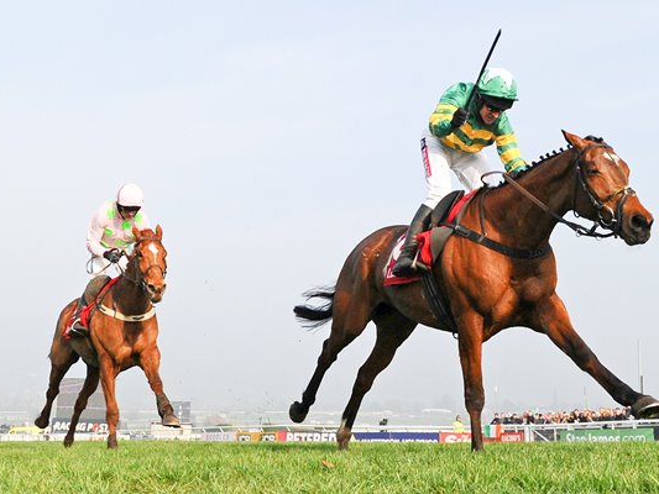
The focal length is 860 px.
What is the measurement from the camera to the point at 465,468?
5.12 m

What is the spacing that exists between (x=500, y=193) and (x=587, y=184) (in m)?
1.05

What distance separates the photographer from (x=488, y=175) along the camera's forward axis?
9.01 m

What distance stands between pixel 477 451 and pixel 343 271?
3583mm

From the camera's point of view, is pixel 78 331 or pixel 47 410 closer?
pixel 78 331

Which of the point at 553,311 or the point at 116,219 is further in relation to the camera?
the point at 116,219

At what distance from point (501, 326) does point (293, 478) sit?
3158 mm

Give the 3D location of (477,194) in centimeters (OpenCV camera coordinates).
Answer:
(142, -50, 829)

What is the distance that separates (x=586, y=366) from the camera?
726 cm

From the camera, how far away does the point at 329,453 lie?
735 centimetres

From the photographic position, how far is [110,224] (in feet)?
39.3

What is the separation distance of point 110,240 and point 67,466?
19.6 ft

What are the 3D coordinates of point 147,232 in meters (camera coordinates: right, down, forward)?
(-2.29, -0.18, 10.82)

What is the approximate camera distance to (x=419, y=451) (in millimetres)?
7856

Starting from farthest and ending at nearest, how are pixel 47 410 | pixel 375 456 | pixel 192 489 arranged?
pixel 47 410, pixel 375 456, pixel 192 489

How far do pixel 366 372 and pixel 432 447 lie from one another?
1.30m

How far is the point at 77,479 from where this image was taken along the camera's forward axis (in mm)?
5338

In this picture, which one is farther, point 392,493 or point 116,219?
point 116,219

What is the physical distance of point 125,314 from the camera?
35.9 feet

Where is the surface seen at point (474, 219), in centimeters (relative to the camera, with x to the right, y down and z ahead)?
(133, -26, 793)

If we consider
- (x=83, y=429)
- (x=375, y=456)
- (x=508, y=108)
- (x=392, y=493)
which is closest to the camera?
(x=392, y=493)

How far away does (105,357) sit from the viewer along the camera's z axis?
1093 centimetres

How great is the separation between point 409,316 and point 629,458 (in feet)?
10.3
